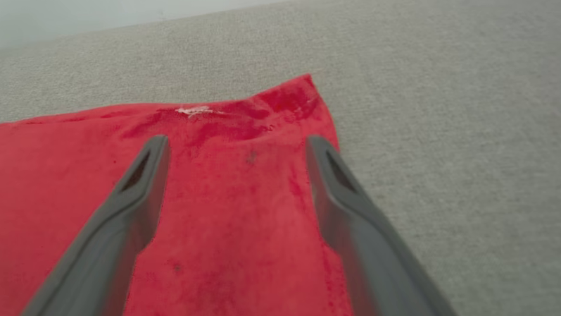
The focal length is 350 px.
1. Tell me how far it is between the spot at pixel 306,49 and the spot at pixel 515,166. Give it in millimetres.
148
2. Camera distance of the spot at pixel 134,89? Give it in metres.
0.231
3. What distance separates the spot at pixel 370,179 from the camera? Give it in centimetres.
16.8
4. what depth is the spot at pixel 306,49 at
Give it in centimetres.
25.4
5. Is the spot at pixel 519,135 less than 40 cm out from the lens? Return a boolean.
True
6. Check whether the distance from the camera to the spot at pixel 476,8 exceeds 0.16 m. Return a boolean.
True
